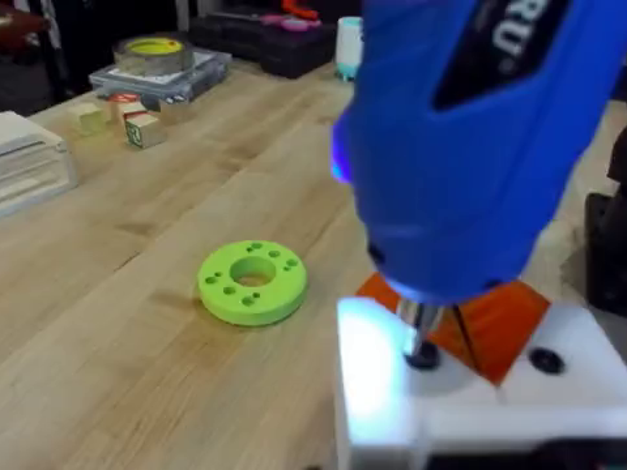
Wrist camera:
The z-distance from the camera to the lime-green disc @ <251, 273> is 41.0 cm.
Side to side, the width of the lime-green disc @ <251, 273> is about 8.6 cm.
